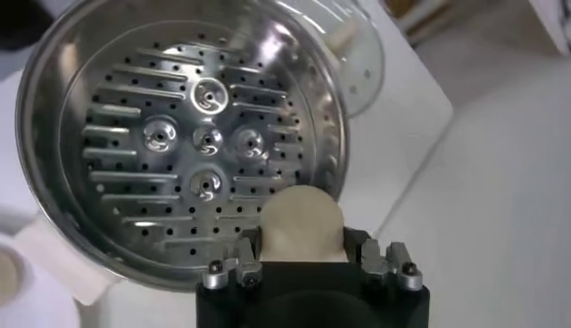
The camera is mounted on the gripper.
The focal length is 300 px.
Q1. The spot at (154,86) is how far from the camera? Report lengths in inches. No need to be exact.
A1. About 13in from the camera.

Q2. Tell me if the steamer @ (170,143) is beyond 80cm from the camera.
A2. no

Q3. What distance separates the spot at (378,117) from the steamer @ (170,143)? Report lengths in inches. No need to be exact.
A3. Just about 18in.

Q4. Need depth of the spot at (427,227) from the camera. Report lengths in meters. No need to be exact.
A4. 0.52m or so.

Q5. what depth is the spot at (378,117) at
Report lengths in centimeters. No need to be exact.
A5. Close to 64cm.

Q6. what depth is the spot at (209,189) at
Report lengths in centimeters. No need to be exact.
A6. Roughly 34cm.

